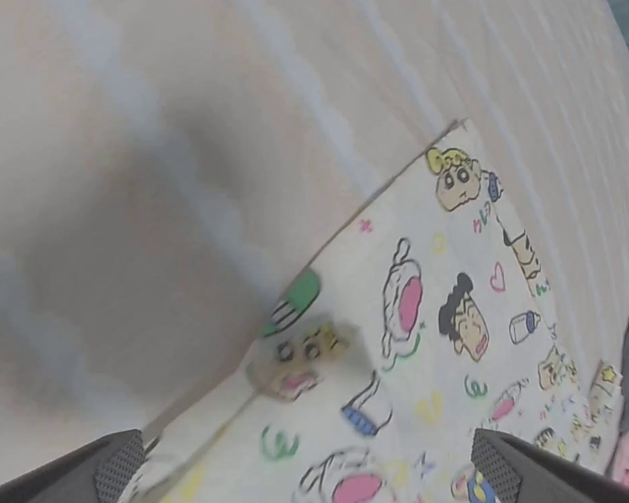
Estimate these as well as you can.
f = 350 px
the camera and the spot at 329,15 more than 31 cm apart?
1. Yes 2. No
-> 2.
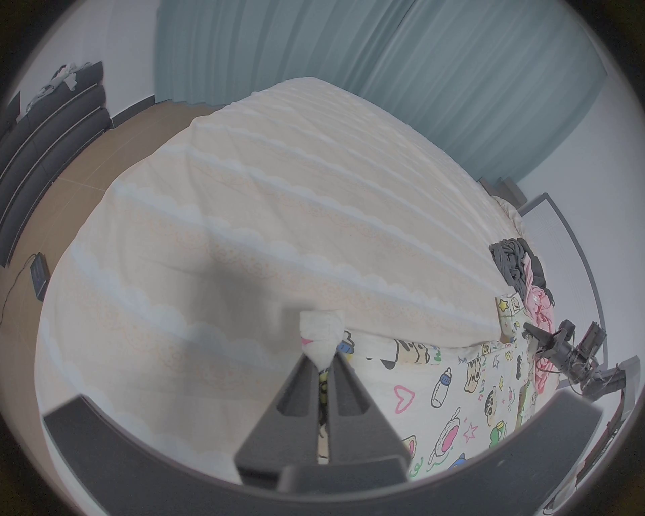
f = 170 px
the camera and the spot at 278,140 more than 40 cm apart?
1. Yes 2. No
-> 2.
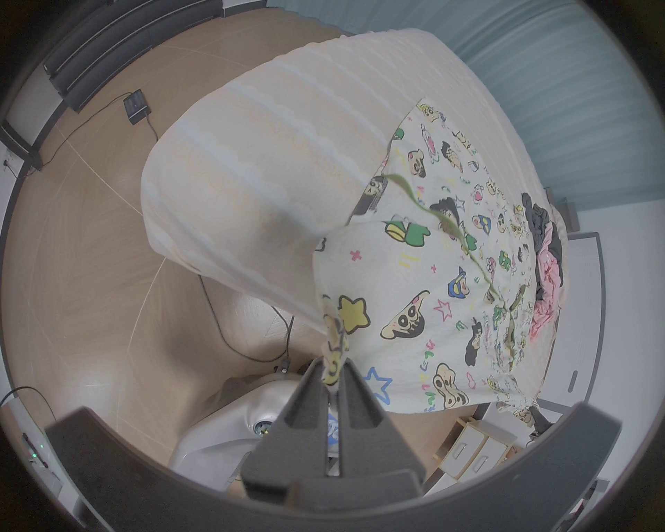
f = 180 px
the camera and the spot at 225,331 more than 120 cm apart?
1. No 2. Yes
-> 1.
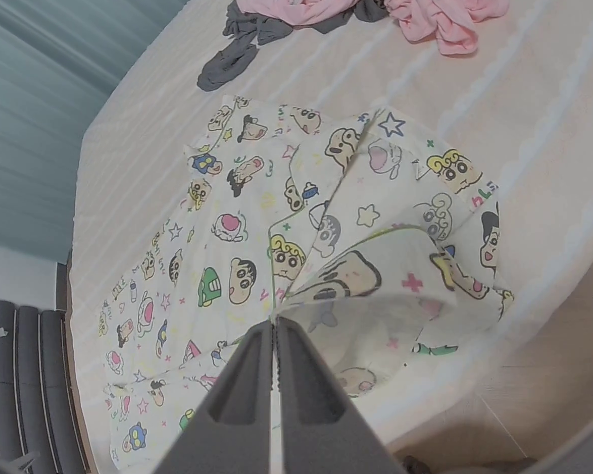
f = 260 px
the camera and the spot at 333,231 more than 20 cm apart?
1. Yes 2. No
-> 1.
